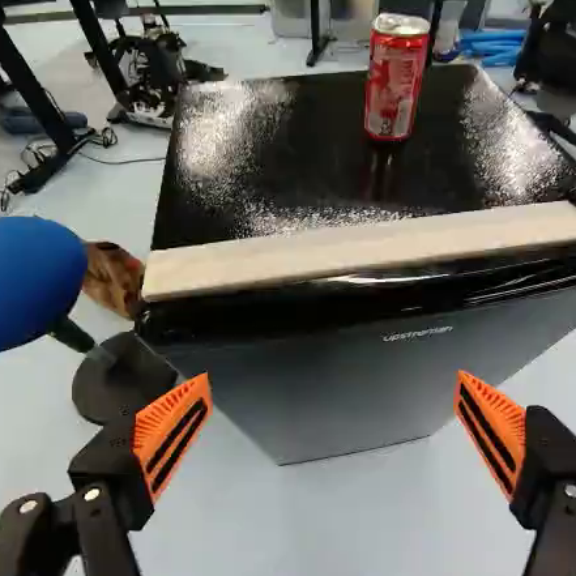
**Question:** Compute the depth of the pale strip located at <375, 248> in camera coordinates. (Unit: cm) Reply in plain English.
**Answer:** About 28.0 cm.

**Question:** the red can located at <396, 79> how wide
(Unit: cm) Reply in plain English.
**Answer:** That'd be about 5.6 cm.

**Question:** Estimate the true distance between the red can located at <396, 79> and the pale strip located at <375, 248>. (Unit: cm) Reply in plain English.
**Answer:** It comes to 18.8 cm.

